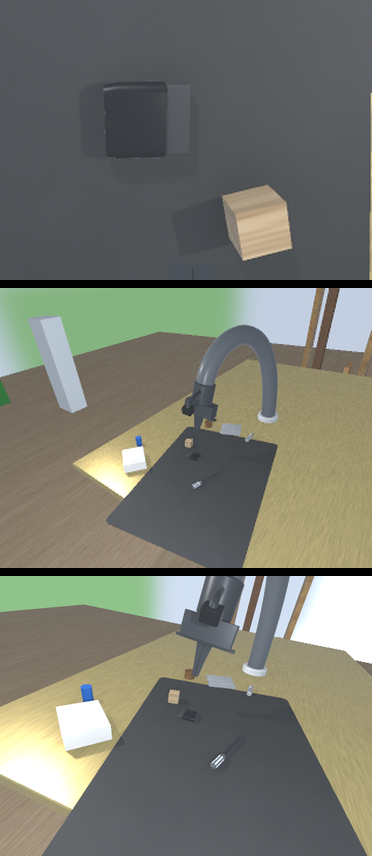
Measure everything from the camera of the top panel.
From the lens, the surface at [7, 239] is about 22.3 centimetres away.
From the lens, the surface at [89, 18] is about 20.5 centimetres away.
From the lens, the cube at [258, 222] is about 21.8 centimetres away.
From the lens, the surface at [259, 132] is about 23.4 centimetres away.
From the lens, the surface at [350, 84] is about 23.7 centimetres away.
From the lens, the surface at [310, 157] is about 24.3 centimetres away.
